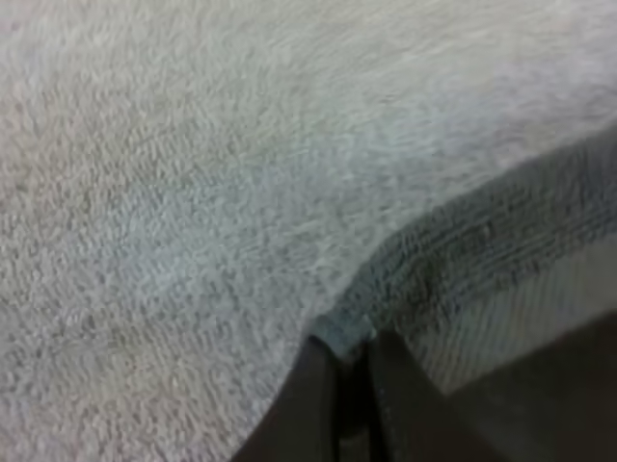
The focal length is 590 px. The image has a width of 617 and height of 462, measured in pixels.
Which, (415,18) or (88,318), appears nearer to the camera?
(88,318)

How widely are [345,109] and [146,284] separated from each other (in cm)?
8.5

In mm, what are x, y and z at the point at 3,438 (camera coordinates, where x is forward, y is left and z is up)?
(148, 80, -50)

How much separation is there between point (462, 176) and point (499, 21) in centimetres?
6.6

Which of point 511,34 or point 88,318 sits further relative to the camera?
point 511,34

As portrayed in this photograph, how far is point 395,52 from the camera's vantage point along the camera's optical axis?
0.670ft

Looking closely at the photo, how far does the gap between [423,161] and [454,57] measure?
4.3cm

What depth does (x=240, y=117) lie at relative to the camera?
0.188 m

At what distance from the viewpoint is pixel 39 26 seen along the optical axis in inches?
7.44

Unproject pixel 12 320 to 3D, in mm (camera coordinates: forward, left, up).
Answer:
(158, 83, -21)

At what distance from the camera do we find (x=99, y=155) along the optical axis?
6.98 inches

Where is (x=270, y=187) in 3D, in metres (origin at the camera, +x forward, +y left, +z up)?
(0.181, 0.016, 0.017)

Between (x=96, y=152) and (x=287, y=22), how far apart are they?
0.078 meters

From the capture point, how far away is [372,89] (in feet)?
0.650

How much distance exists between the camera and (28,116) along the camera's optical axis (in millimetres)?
179

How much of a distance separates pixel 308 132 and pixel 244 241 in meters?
0.043

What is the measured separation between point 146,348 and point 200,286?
0.022m

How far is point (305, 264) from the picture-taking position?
0.174 meters

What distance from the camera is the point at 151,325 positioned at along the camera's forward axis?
16.3 centimetres

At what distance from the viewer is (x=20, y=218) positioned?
0.551ft
